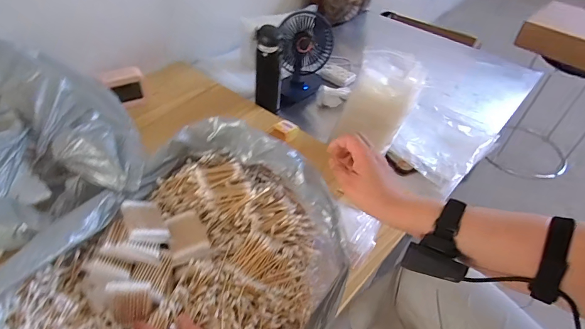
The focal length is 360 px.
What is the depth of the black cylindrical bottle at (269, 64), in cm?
86.2
